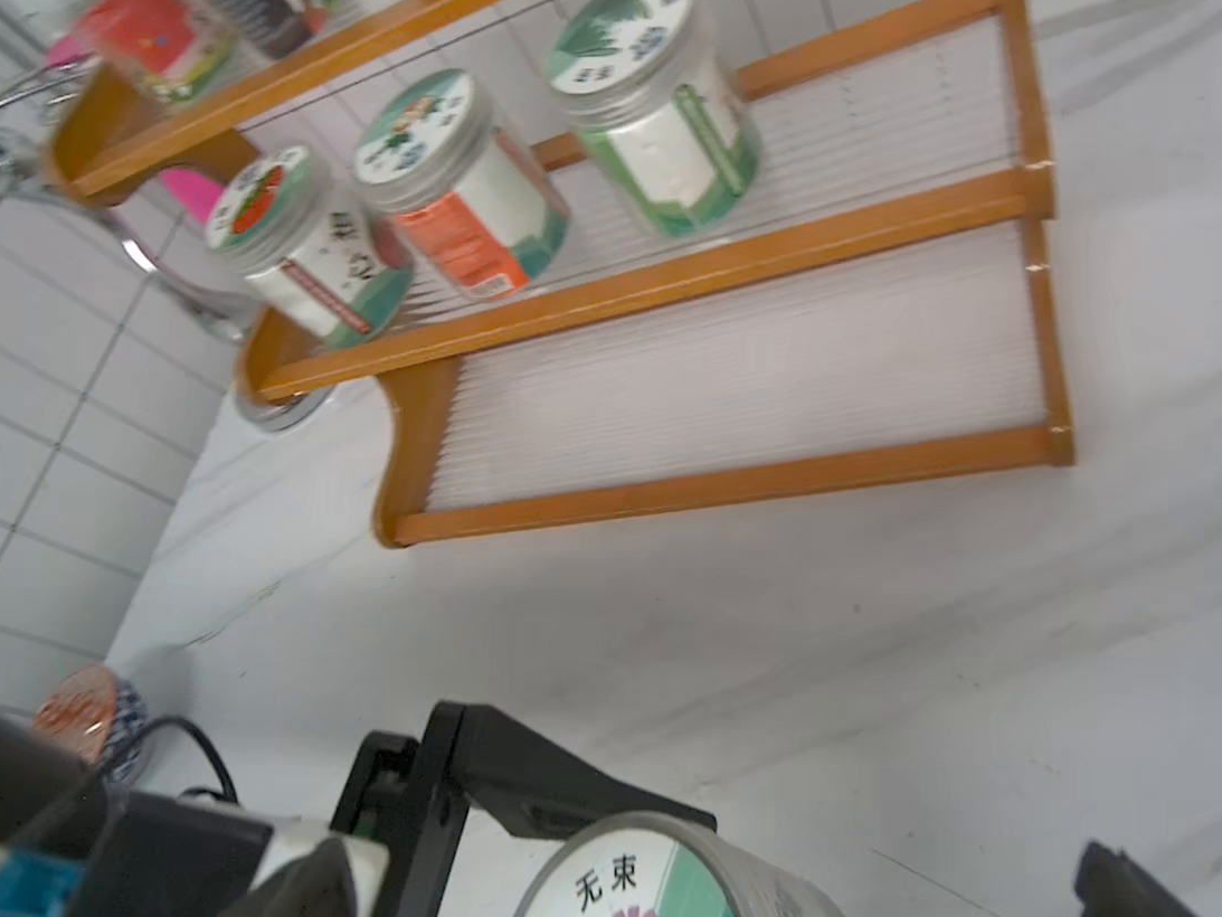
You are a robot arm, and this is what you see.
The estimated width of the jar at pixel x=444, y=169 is 7.4 centimetres.
